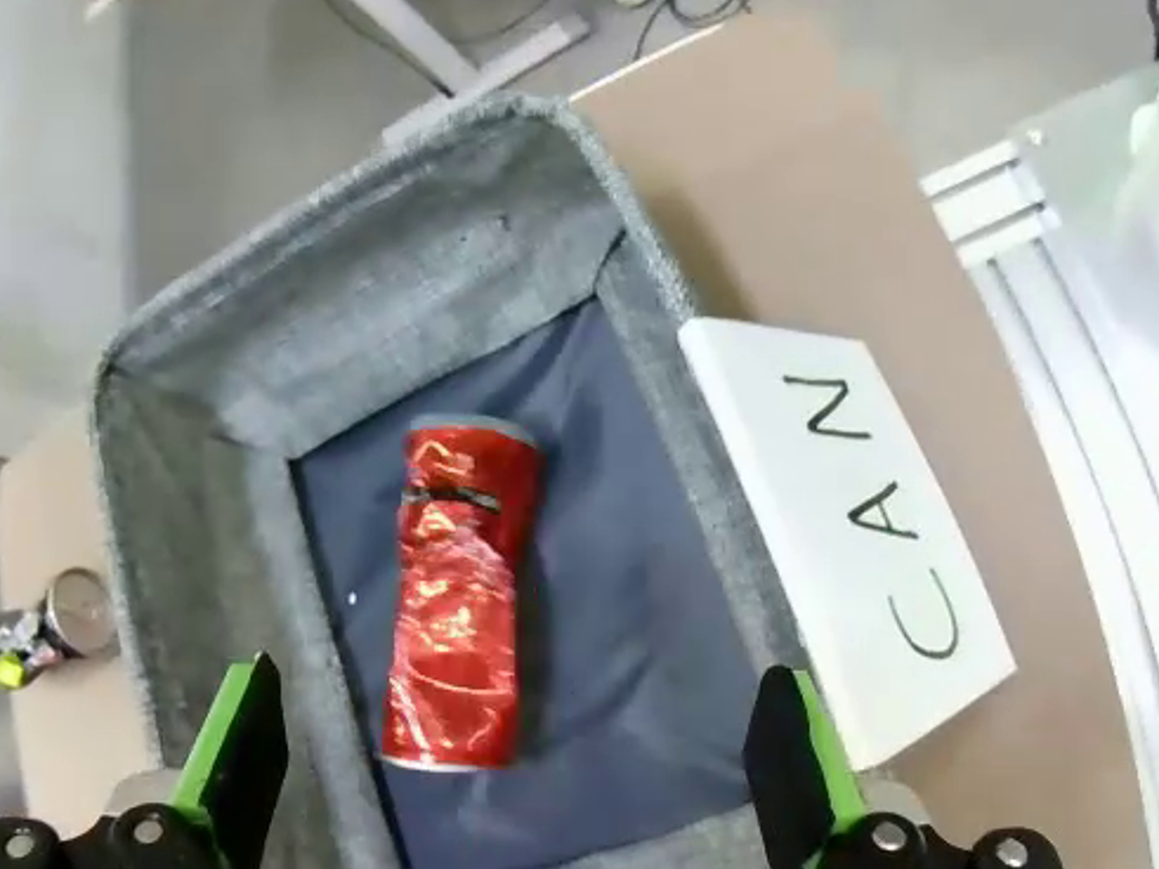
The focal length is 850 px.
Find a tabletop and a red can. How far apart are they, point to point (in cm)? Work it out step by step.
Tabletop: at (789, 161), depth ~ 34.0 cm
Red can: at (466, 591), depth ~ 33.8 cm
Offset across the image ~ 23.6 cm
Depth offset = 34.0 - 33.8 = 0.2 cm
Distance = sqrt(offset across the image**2 + depth offset**2) = sqrt(23.6**2 + 0.2**2) = 23.6 cm
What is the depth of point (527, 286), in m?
0.37
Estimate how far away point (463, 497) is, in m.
0.35
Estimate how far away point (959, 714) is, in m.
0.27
